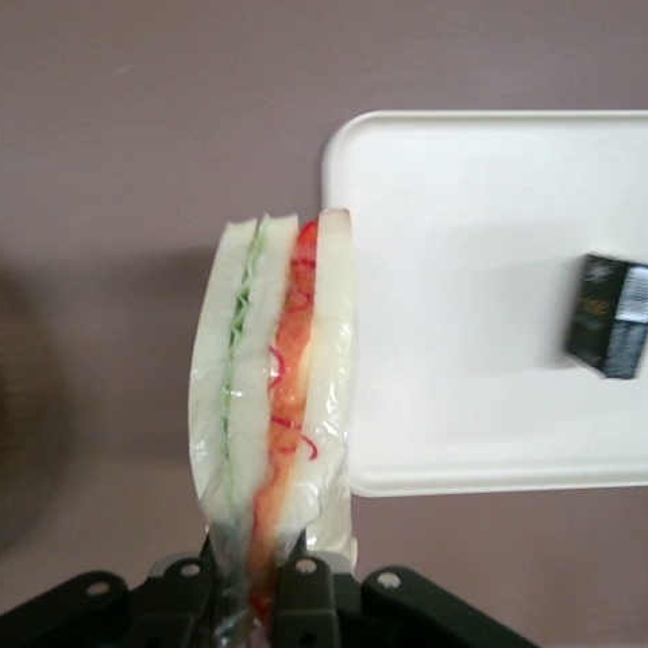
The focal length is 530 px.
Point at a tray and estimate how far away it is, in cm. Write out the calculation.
Position in the image: (479, 208)
Edge pixels: (541, 113), (542, 488)
Size in the image = √((542 - 541)² + (488 - 113)²) = 375 px
Actual size ≈ 27.3 cm
Depth = focal length · actual size / size in the image = 530 · 27.3 / 375 = 38.6 cm
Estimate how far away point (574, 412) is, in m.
0.39
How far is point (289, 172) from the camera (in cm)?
34.3
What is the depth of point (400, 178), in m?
0.34
